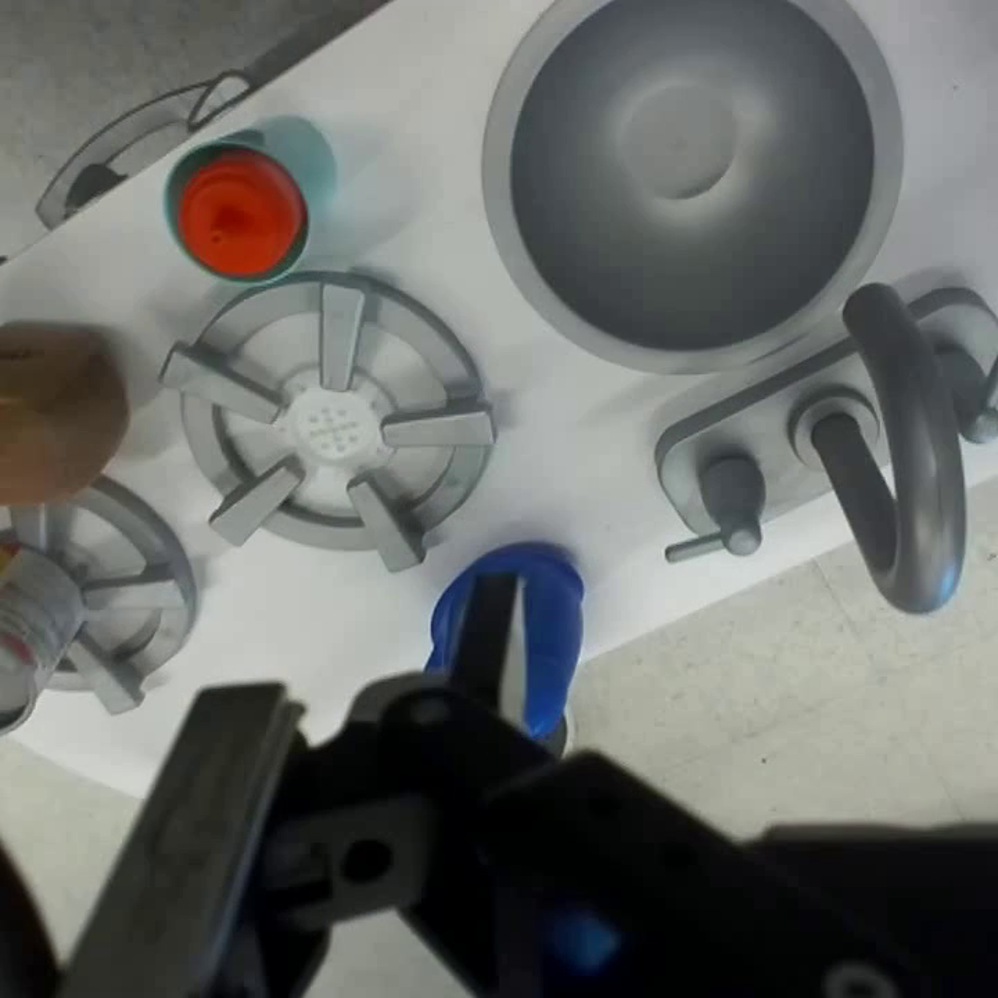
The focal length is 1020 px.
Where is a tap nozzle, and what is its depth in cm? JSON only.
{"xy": [930, 477], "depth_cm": 29.8}
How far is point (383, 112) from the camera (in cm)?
39.3
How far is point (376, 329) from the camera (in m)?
0.424
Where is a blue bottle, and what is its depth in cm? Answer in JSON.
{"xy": [556, 610], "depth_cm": 45.8}
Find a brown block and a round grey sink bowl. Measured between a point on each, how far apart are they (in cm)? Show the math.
Brown block: at (15, 413), depth: about 37.2 cm
Round grey sink bowl: at (498, 182), depth: about 40.7 cm
Gap across the image: about 19.7 cm
Depth gap = 40.7 - 37.2 = 3.5 cm
Distance = sqrt(gap across the image^2 + depth gap^2) = sqrt(19.7^2 + 3.5^2) = 20.0 cm
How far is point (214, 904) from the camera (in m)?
0.084
